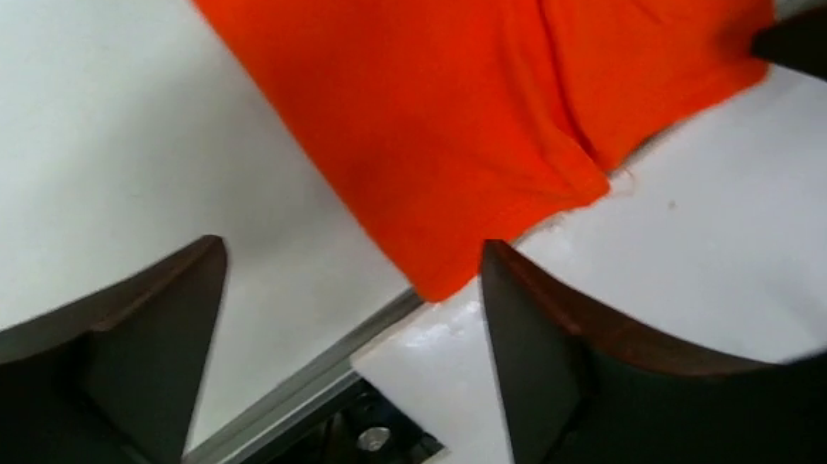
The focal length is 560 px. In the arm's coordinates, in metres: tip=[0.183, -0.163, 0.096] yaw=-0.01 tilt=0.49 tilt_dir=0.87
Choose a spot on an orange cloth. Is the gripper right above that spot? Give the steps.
Orange cloth: pixel (468, 20)
Spot straight below the gripper: (290, 131)
Gap right in the image ≈ 0.072 m
Gap up in the image ≈ 0.039 m
Image right, in the arm's axes = (cos(yaw), sin(yaw)) = (cos(-0.01), sin(-0.01)) = (1.000, -0.010)
Image up, in the arm's axes = (-sin(yaw), cos(yaw)) = (0.010, 1.000)
Move = gap right · image right + gap up · image up = 0.072 · (1.000, -0.010) + 0.039 · (0.010, 1.000) = (0.072, 0.038) m
New position = tip + move = (0.183, -0.163) + (0.072, 0.038) = (0.255, -0.125) m
Length of the move = √(0.072² + 0.038²) = 0.081 m
Lined up (within 0.02 m)? 0.081 ≥ 0.02, so no
